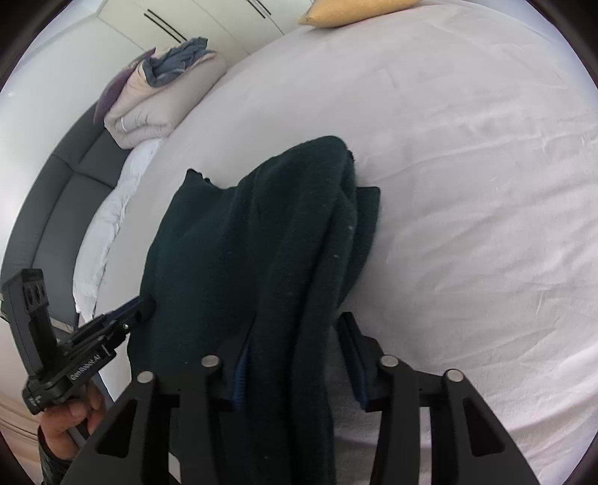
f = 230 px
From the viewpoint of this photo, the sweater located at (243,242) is 132mm away.
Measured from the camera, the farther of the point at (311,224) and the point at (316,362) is the point at (311,224).
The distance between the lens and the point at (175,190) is 388mm.
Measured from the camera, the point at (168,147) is 703mm away.
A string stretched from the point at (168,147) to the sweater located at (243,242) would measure 848mm.
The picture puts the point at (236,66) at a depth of 944mm.
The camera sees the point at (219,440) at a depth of 47mm.
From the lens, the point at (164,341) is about 131mm away.
